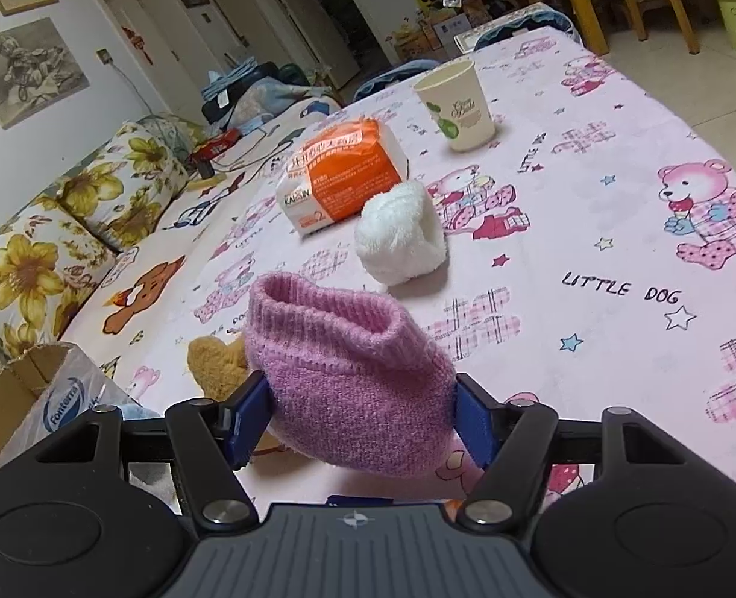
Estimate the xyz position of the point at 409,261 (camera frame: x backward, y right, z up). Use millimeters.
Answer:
(-247, 23, 21)

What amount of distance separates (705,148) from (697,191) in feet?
0.164

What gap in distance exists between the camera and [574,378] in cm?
16.7

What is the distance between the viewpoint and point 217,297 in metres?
0.419

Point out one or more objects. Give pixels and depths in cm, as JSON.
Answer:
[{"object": "ribbed pink knitted sock", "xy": [348, 374], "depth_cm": 11.2}, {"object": "table", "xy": [655, 228], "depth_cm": 19.7}]

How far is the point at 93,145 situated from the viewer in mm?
1416

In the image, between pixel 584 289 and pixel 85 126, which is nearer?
pixel 584 289

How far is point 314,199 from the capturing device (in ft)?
1.257

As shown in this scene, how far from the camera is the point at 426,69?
0.762 m

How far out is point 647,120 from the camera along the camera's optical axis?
0.892ft

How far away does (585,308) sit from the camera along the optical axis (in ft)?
0.622

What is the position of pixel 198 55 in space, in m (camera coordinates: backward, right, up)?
(-2.305, -1.036, 1.480)

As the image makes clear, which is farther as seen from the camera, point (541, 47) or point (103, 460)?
point (541, 47)

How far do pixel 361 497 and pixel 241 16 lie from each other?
3.877 meters

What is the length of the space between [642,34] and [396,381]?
200.1 cm

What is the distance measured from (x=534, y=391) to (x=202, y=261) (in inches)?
27.68

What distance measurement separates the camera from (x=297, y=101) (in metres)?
1.557

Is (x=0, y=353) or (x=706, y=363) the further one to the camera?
(x=0, y=353)
